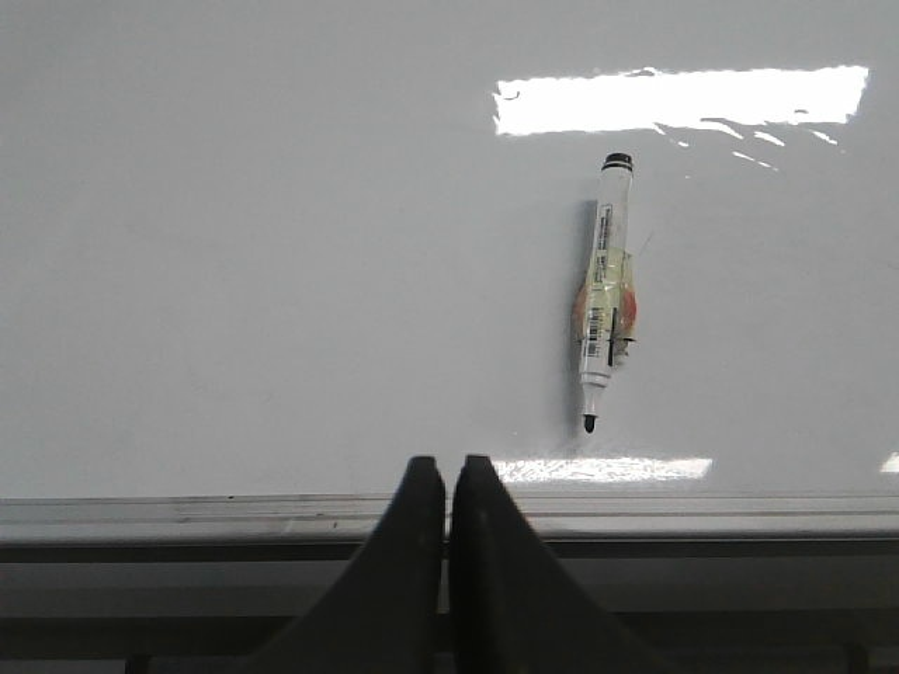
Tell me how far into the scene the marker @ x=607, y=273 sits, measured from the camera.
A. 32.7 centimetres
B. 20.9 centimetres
A
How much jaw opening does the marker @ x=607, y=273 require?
1.8 centimetres.
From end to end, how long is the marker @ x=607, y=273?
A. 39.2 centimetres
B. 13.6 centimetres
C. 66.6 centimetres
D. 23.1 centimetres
B
